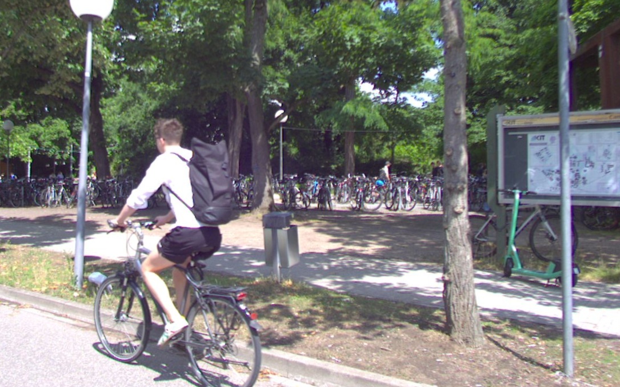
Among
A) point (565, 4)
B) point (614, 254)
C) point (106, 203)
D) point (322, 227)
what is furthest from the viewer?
point (106, 203)

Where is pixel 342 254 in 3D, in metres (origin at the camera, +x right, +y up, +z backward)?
(0.52, -1.03, -10.31)

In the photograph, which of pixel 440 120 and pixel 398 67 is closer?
pixel 398 67

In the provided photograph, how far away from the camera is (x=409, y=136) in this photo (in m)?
34.8

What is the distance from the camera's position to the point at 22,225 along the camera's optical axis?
15.2 m

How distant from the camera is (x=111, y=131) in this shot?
35.2m

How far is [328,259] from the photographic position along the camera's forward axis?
9.47 meters

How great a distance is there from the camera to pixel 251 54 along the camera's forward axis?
1291 centimetres

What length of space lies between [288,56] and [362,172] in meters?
11.2

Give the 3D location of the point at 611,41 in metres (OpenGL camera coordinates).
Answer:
(6.79, 3.43, -14.36)

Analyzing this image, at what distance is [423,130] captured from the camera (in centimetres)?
3302

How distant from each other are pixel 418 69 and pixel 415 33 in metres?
1.43

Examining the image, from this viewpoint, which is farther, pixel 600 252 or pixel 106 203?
pixel 106 203

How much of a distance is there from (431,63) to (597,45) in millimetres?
4055

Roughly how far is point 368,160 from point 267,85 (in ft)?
106

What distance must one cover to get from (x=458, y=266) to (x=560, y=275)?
1.83 metres

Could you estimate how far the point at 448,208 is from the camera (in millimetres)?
5027

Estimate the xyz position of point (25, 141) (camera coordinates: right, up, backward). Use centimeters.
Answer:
(-1966, 342, -3679)

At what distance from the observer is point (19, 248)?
10711 millimetres

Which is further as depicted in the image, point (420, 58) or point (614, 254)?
point (420, 58)

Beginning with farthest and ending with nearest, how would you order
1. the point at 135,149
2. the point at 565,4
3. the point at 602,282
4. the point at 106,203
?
1. the point at 135,149
2. the point at 106,203
3. the point at 602,282
4. the point at 565,4

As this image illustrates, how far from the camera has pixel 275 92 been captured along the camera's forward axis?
14.1m

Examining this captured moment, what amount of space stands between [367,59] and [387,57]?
1.15 meters
